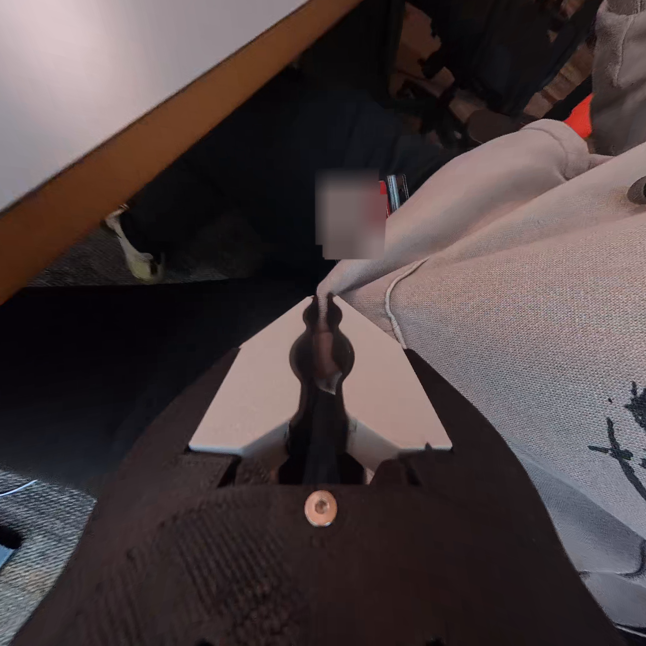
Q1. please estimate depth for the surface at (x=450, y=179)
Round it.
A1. 18 cm.

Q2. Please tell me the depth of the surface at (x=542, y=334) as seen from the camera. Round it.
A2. 12 cm.

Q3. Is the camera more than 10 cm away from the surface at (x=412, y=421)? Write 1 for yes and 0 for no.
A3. 0

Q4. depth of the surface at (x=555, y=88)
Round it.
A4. 187 cm.

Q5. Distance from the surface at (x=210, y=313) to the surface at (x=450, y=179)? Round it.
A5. 20 cm.

